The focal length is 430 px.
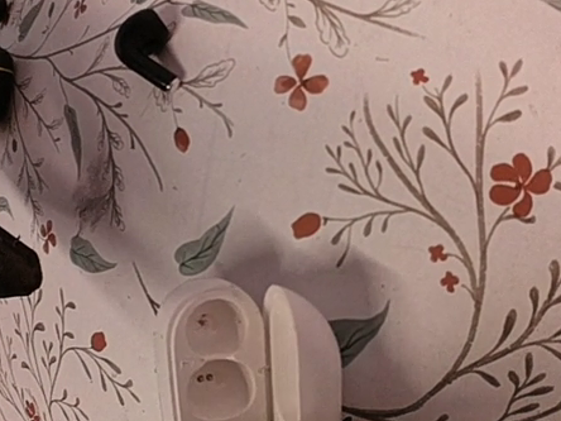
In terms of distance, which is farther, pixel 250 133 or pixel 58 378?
pixel 58 378

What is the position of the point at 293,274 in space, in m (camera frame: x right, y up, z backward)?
(0.003, -0.016, -0.105)

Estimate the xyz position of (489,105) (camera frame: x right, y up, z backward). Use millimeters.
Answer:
(43, 22, -81)

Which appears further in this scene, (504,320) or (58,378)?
(58,378)

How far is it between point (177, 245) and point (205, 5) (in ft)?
0.245

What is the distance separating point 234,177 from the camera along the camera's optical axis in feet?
0.378

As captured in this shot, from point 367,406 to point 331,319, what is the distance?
23mm

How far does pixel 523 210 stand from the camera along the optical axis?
0.253ft

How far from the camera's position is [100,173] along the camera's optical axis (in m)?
0.149

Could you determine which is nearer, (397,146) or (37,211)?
(397,146)

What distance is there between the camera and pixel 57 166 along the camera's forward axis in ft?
0.548

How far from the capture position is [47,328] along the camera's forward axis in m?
0.173

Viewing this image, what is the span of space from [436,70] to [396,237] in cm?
3.8

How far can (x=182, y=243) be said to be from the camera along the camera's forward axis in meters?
0.125

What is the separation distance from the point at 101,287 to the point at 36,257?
0.033 meters

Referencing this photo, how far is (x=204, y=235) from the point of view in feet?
0.397

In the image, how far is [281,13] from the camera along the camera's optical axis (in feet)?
0.358

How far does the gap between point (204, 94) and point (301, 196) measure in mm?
45

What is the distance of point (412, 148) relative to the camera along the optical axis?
3.54 inches

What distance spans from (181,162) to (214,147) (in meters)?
0.013

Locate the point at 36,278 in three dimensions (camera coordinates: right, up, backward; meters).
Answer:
(-0.078, -0.021, -0.122)

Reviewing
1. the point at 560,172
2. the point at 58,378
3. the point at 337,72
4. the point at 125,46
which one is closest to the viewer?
the point at 560,172

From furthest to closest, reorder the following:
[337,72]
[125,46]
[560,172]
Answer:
[125,46], [337,72], [560,172]
